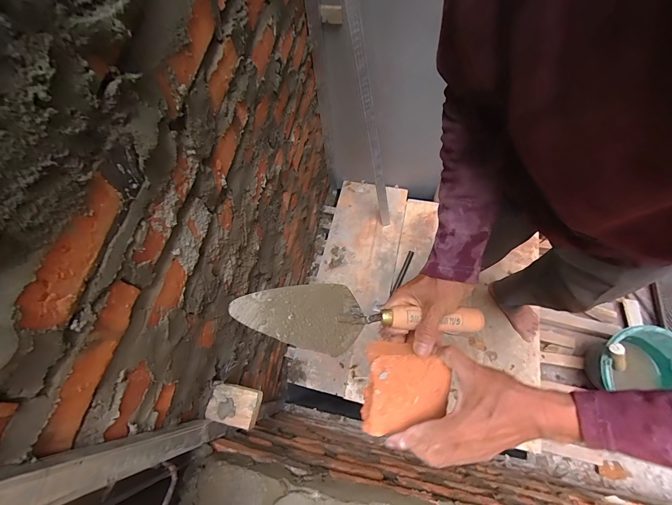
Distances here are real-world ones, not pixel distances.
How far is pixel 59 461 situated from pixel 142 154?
27.1 centimetres

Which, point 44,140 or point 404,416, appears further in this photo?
point 404,416

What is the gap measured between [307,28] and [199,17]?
1.816 feet

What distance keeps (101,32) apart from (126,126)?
0.232 feet

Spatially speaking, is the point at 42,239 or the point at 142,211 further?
the point at 142,211

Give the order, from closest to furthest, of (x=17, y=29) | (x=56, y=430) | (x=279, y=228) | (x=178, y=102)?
(x=17, y=29) → (x=56, y=430) → (x=178, y=102) → (x=279, y=228)

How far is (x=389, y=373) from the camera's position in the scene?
0.36m

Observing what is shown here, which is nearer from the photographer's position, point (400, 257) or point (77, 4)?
point (77, 4)

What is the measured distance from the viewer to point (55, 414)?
0.840 ft

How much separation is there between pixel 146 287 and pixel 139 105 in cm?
19.1

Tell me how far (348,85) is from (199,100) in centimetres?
79.0

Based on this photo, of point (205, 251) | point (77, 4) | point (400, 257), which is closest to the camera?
point (77, 4)

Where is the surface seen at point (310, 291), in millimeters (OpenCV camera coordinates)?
(-35, 52, 413)

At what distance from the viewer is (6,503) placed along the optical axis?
0.21 m

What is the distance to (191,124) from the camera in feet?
1.24

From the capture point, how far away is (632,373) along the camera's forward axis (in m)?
0.92

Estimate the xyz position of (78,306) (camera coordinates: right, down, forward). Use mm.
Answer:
(-222, 47, 263)

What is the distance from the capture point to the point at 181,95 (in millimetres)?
348

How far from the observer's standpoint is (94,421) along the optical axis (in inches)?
11.72

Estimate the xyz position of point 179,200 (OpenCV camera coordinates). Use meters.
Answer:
(-0.192, -0.064, 0.374)

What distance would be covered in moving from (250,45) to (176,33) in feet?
0.71

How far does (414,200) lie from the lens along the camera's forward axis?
1338 millimetres

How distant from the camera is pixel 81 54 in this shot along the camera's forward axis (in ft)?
0.77
